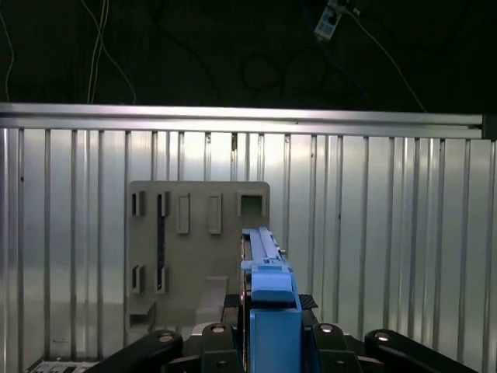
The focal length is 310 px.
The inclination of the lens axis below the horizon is 88 deg.
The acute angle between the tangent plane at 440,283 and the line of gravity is 90 deg.
